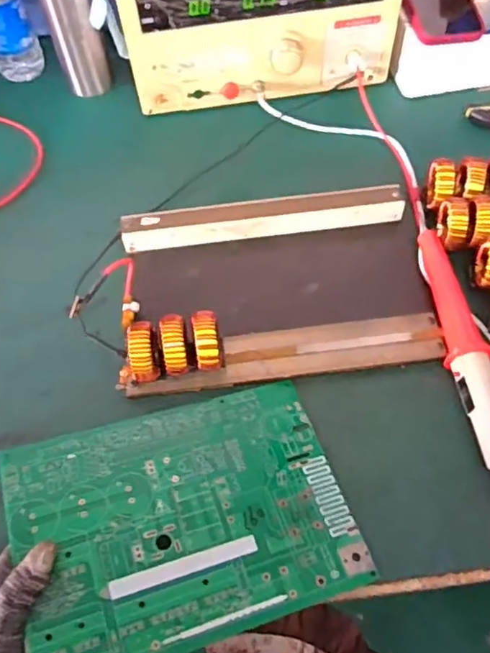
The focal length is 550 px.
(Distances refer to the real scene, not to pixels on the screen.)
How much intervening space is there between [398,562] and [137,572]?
20.0 cm

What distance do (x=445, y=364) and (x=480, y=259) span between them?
0.120m

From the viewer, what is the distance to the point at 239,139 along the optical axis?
2.213 ft

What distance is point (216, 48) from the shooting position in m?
0.652

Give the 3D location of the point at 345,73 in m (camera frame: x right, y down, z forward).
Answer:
(0.124, -0.312, 0.696)

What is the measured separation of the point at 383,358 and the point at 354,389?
0.128 ft

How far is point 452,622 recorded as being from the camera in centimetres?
100.8

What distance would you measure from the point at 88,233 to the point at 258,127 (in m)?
0.243

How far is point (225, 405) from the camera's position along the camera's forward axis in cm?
48.6

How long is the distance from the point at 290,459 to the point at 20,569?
0.721 feet

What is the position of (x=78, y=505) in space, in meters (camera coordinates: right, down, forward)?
(-0.127, 0.137, 0.416)

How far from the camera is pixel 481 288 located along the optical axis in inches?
21.06

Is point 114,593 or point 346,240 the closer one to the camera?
point 114,593

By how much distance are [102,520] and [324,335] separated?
25.6cm

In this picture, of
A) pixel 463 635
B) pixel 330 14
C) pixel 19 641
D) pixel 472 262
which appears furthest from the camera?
pixel 463 635

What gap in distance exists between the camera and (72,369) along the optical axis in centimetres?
52.8

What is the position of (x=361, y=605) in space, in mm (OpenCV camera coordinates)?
(218, 524, 1016)

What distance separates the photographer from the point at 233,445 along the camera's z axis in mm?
463

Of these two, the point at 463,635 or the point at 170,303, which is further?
the point at 463,635

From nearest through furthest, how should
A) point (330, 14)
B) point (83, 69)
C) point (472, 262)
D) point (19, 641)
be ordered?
1. point (19, 641)
2. point (472, 262)
3. point (330, 14)
4. point (83, 69)

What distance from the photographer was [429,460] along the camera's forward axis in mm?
467

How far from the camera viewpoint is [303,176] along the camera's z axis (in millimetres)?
651

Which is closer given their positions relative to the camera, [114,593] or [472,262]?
[114,593]
